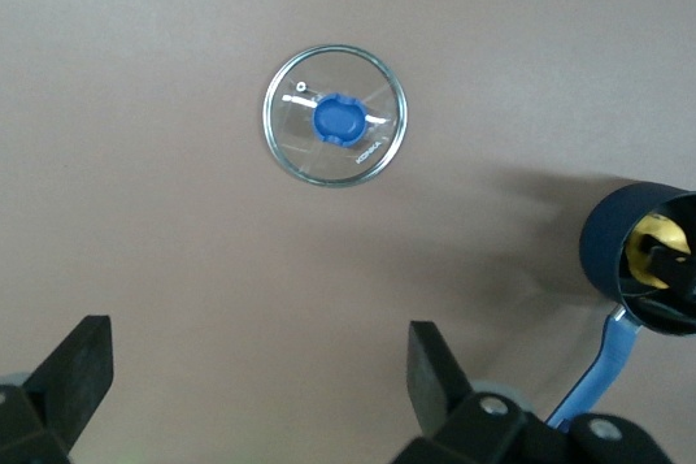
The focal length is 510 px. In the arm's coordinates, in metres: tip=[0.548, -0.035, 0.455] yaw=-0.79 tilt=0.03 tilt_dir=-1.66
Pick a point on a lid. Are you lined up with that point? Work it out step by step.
Lid: at (334, 115)
Going straight down, the gripper lands at: (278, 168)
Error right in the picture ≈ 0.063 m
Error up in the picture ≈ 0.067 m
Picture right, in the arm's axes = (cos(yaw), sin(yaw)) = (cos(-0.79), sin(-0.79)) = (0.704, -0.710)
Picture up, in the arm's axes = (-sin(yaw), cos(yaw)) = (0.710, 0.704)
Move = error right · picture right + error up · picture up = 0.063 · (0.704, -0.710) + 0.067 · (0.710, 0.704) = (0.092, 0.002) m
Target = tip + move = (0.548, -0.035) + (0.092, 0.002) = (0.640, -0.033) m
Distance to move = √(0.092² + 0.002²) = 0.092 m
Lined up (within 0.02 m)? 0.092 ≥ 0.02, so no
